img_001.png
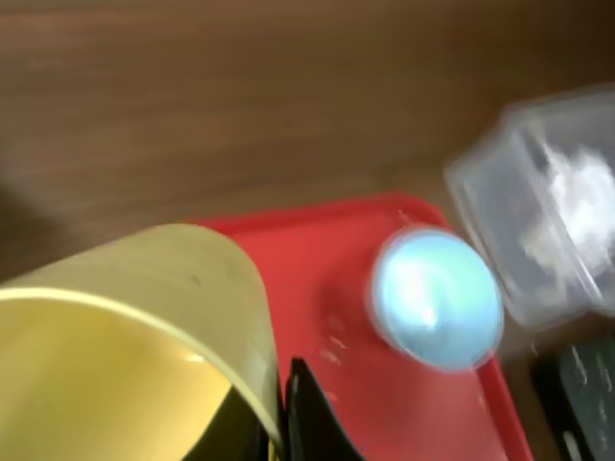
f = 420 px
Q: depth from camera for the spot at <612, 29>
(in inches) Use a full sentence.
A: The spot at <612, 29> has a depth from the camera of 26in.
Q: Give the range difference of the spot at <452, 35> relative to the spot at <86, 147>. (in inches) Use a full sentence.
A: The depth of the spot at <452, 35> minus the depth of the spot at <86, 147> comes out to 7in.
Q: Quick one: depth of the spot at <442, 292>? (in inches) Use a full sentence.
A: Measured from the camera, the spot at <442, 292> is 16in away.
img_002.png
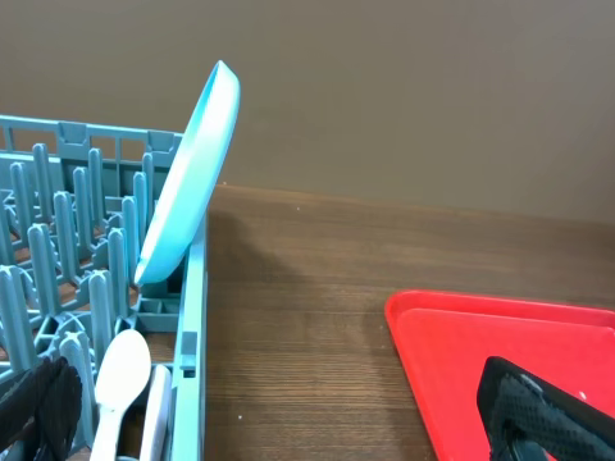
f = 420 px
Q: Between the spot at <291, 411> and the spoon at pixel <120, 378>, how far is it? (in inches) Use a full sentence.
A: Measured in 3D, the distance from the spoon at pixel <120, 378> to the spot at <291, 411> is 5in.
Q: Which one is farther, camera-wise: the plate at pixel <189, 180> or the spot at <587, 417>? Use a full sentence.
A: In terms of distance to the camera, between the plate at pixel <189, 180> and the spot at <587, 417> the larger belongs to the plate at pixel <189, 180>.
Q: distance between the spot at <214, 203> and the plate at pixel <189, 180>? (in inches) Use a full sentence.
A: The distance separating the spot at <214, 203> and the plate at pixel <189, 180> is roughly 12in.
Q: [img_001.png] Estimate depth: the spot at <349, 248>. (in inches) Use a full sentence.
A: Measured from the camera, the spot at <349, 248> is 16in away.
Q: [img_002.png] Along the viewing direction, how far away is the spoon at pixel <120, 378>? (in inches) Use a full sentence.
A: Measured from the camera, the spoon at pixel <120, 378> is 9in away.
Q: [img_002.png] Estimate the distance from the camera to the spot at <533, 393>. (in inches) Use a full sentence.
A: Measured from the camera, the spot at <533, 393> is 3in away.
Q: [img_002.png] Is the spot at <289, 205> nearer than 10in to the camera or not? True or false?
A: False
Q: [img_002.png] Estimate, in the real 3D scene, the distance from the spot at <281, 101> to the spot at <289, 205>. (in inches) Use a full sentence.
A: The 3D distance between the spot at <281, 101> and the spot at <289, 205> comes to 6in.
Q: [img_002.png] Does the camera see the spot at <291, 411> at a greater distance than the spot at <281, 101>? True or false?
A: False
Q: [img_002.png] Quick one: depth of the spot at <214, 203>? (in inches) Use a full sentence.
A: The camera depth at the spot at <214, 203> is 22in.
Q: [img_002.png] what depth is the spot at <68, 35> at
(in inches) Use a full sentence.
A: The camera depth at the spot at <68, 35> is 19in.
